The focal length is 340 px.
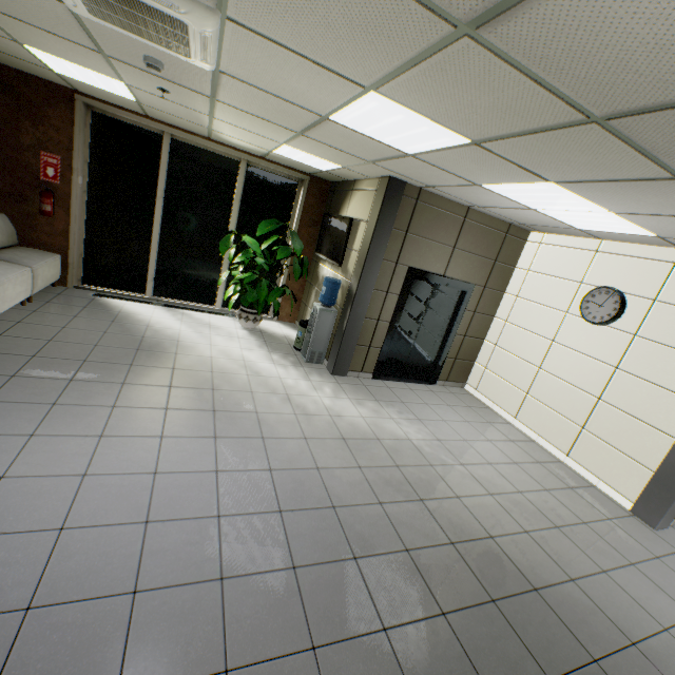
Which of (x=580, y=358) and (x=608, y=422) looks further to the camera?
(x=580, y=358)

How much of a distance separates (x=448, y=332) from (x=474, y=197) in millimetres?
2557

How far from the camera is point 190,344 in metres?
5.49

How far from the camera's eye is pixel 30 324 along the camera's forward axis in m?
4.68

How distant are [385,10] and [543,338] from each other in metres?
5.58

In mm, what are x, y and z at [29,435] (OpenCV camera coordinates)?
(-2651, 838, 2900)

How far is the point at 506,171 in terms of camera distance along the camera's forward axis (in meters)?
3.25

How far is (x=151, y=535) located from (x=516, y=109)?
12.1ft

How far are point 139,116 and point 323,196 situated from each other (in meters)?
3.54

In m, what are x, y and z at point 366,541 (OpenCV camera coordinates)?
(0.24, 1.71, 2.82)

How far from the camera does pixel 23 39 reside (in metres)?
3.54

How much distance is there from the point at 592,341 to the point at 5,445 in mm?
6974

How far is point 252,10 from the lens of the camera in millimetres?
1817

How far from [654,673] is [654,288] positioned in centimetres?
416

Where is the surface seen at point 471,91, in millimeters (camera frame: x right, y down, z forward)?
(793, -1453, 1991)

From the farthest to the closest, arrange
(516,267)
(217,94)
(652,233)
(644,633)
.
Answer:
1. (516,267)
2. (652,233)
3. (217,94)
4. (644,633)

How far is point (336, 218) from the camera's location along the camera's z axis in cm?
636

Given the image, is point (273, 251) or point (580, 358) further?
point (273, 251)

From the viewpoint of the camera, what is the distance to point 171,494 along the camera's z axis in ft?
8.97

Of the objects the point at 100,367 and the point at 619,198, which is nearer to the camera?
the point at 619,198

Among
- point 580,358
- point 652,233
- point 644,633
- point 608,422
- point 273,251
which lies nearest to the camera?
point 644,633

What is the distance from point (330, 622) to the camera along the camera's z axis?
7.09 ft

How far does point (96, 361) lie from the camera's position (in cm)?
427
